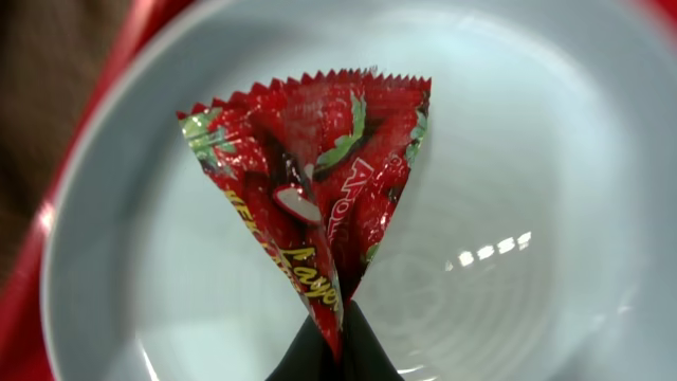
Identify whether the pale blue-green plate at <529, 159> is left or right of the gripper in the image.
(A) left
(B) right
B
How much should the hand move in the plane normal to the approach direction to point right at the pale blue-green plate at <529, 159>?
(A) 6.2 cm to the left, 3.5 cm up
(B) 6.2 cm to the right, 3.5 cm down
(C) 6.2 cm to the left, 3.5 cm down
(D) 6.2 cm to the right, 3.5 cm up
D
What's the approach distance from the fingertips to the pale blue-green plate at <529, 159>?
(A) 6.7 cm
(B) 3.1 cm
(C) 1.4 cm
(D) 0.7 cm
B
